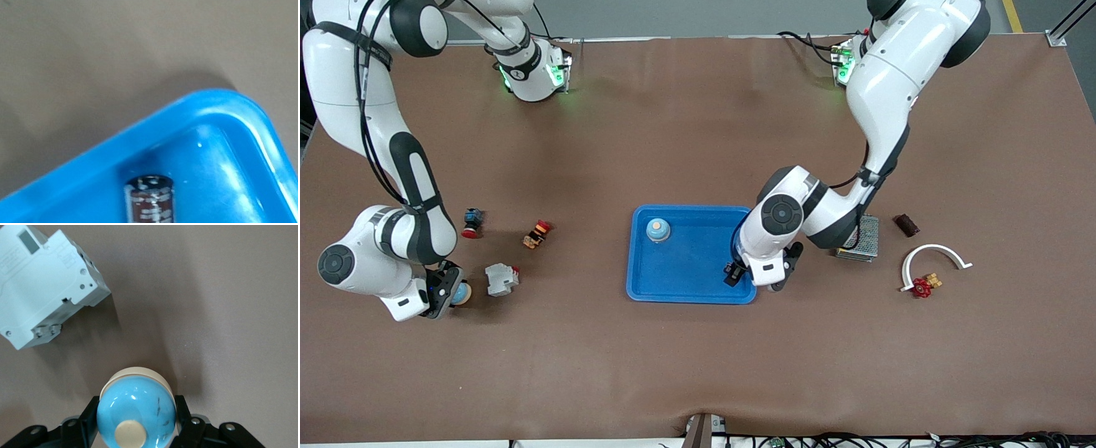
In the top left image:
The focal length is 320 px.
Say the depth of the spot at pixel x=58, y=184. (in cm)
About 17.8 cm.
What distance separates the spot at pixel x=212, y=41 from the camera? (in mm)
Roughly 199 mm.
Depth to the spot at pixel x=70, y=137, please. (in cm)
Looks like 20.8 cm.
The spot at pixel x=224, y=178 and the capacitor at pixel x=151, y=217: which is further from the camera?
My answer is the spot at pixel x=224, y=178.
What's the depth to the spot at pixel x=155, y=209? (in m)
Looks like 0.183 m.
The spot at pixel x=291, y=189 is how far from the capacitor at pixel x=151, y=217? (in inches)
Just about 3.3 in.
